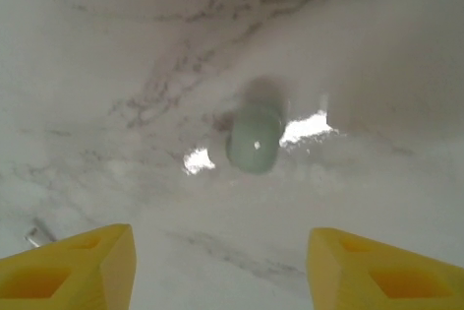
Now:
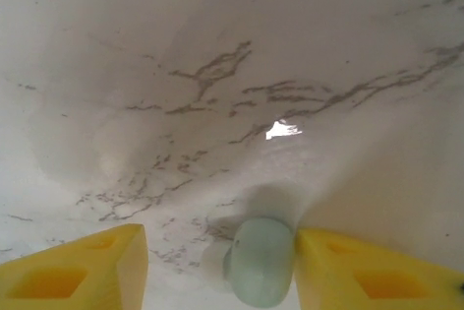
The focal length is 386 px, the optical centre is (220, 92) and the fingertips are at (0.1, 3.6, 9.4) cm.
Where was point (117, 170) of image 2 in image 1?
[144, 77]
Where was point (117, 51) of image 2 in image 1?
out of view
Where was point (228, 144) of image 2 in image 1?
[231, 43]
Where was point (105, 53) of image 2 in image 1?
out of view
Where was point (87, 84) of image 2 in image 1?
[127, 1]
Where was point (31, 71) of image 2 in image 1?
out of view
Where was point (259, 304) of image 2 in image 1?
[253, 169]
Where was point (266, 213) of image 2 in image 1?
[260, 102]
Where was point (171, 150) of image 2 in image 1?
[188, 53]
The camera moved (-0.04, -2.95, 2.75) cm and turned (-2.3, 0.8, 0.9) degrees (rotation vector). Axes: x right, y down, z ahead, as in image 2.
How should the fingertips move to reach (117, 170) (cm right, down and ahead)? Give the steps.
Match in image 1: (144, 77)
Lens distortion: small
Without the rotation = (144, 77) rotated by (2.3, -0.8, -0.9) degrees = (138, 63)
Shift in y = 63 - 170 = -107 px
Pixels from centre = 63 - 92 = -29 px
Depth = (focal length * move down - pixels from centre * move ahead) / shift = (386 * (-2.95) - (-29) * 2.75) / (-107) = (-1138.7 - (-79.75)) / (-107) = -1058.95 / (-107) = 9.9 cm
Right of the camera = (x - centre x) * depth / focal length = (117 - 220) * 9.9 / 386 = -2.6 cm
Down from the camera = (y - centre y) * depth / focal length = (170 - 92) * 9.9 / 386 = 2.0 cm
From the fingertips = (right, down, depth) - fingertips = (-2.6, 2.0, 9.9) - (0.1, 3.6, 9.4) = (-2.7, -1.6, 0.5) cm
Would closing now pinch that exact spot? maybe
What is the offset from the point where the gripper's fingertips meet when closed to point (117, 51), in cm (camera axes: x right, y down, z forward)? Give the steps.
Match in image 1: out of view, so can't triangulate
Estimated depth ≈ 7.9 cm
Right of the camera = (x - centre x) * depth / focal length = (117 - 220) * 7.9 / 386 = -2.1 cm
Down from the camera = (y - centre y) * depth / focal length = (51 - 92) * 7.9 / 386 = -0.8 cm
From the fingertips = (right, down, depth) - fingertips = (-2.1, -0.8, 7.9) - (0.1, 3.6, 9.4) = (-2.2, -4.4, -1.5) cm
Would closing now pinch that exact spot? no
